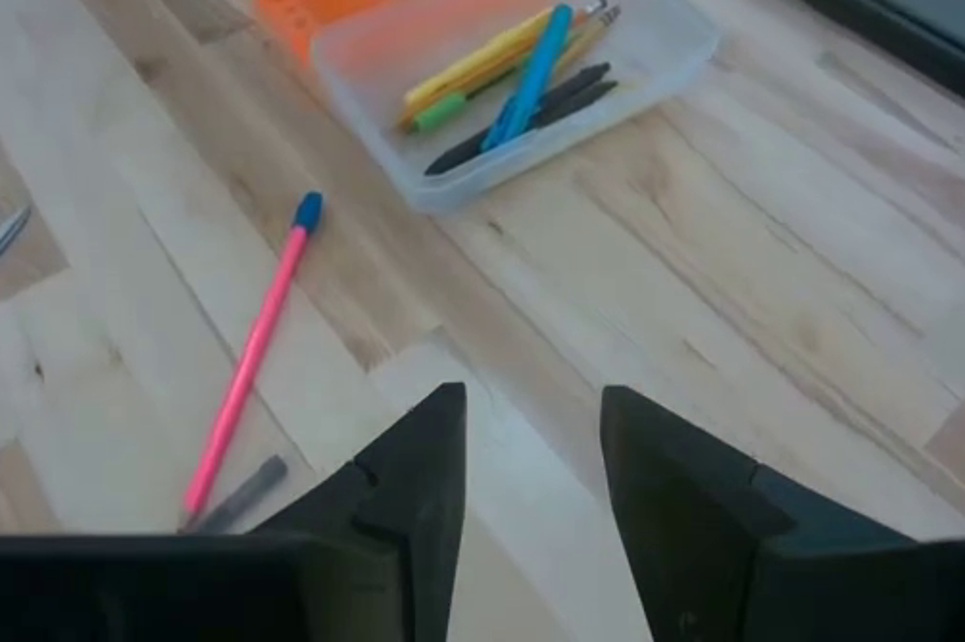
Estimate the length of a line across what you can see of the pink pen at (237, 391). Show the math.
Physical span ≈ 17.3 cm
Endpoints: (187, 522), (316, 192)
Span in pixels = √((316 - 187)² + (522 - 192)²) = 354 px
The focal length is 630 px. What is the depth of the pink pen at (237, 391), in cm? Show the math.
Depth = focal length × physical span / span in pixels = 630 × 17.3 / 354 = 30.8 cm
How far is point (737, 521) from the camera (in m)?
0.063
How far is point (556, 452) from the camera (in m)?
0.279
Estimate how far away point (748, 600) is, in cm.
6.1
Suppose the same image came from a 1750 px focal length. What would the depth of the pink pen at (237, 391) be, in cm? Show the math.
Depth = focal length × physical span / span in pixels = 1750 × 17.3 / 354 = 85.5 cm
